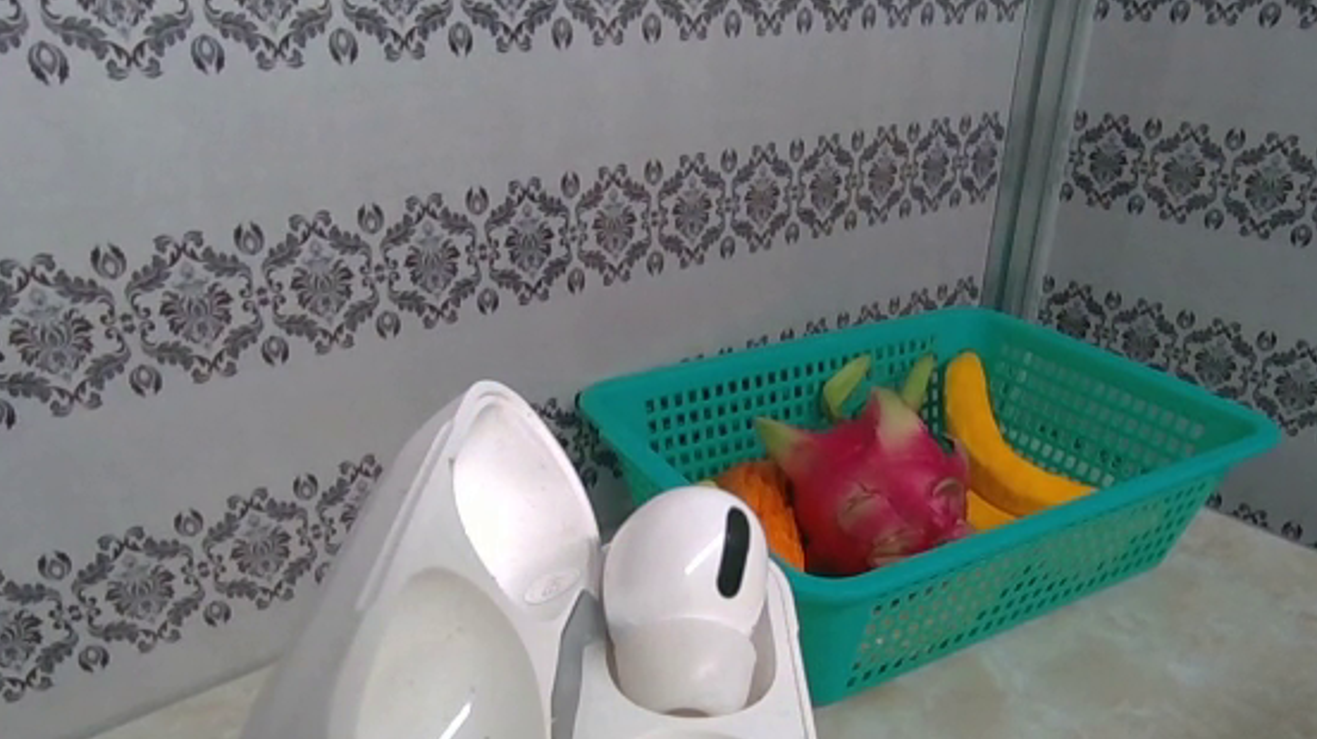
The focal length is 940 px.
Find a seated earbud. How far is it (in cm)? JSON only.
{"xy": [685, 566], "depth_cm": 8.2}
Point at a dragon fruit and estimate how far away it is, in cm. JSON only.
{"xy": [876, 485], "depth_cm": 52.2}
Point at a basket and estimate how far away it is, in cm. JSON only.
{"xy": [1089, 413], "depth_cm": 64.0}
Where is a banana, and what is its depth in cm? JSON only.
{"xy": [1015, 485], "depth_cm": 57.9}
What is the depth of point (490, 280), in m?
0.524
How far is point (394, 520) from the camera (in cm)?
6.6
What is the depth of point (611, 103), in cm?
52.9
